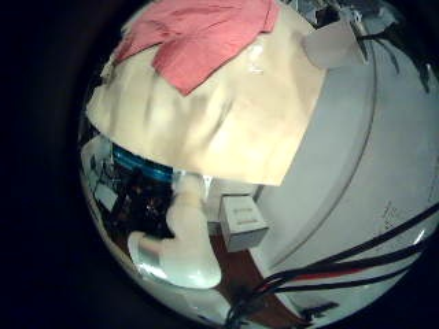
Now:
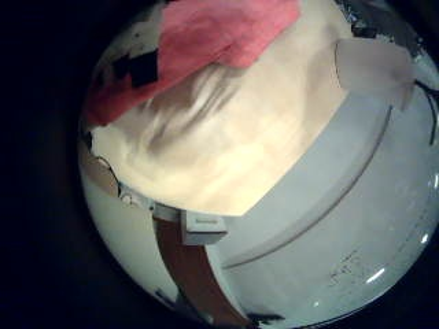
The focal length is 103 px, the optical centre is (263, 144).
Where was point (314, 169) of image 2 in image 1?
[329, 143]
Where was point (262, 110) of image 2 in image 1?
[273, 97]
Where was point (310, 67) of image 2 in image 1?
[291, 66]
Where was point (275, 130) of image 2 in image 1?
[283, 107]
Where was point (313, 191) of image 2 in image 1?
[334, 161]
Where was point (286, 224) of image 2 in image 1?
[319, 200]
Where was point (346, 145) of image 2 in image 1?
[348, 114]
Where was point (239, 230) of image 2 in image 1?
[278, 222]
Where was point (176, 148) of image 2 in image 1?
[232, 126]
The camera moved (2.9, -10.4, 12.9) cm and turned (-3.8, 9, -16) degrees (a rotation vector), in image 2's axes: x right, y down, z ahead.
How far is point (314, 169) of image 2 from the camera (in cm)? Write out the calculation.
Same point in image 1: (329, 143)
Lens distortion: too large to triangulate
Estimated depth ≈ 64.1 cm
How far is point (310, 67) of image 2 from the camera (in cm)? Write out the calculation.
Same point in image 1: (291, 66)
Lens distortion: too large to triangulate
Estimated depth ≈ 16.9 cm
